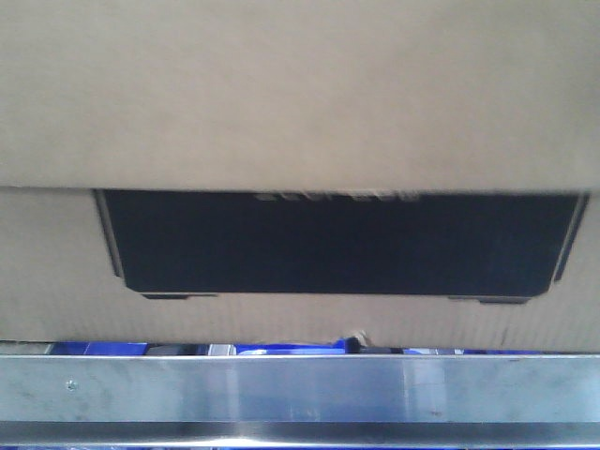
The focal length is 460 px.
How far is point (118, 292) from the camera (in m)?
0.27
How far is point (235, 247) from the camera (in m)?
0.26
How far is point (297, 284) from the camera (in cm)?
26.8
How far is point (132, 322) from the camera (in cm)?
28.4
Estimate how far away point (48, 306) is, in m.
0.28
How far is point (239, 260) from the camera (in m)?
0.26
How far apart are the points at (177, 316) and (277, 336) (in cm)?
6.2
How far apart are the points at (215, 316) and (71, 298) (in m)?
0.09
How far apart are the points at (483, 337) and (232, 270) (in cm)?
15.9
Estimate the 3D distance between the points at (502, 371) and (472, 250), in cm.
9.4
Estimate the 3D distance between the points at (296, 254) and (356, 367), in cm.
9.2
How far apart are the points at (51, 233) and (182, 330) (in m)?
0.09
